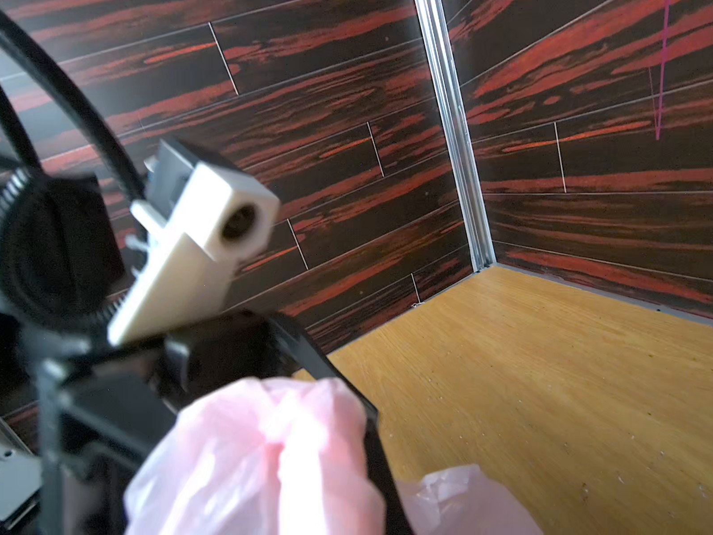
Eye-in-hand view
pixel <195, 36> camera range (cm) = 51
pixel <436, 188> camera range (cm) = 71
pixel <518, 123> camera range (cm) = 54
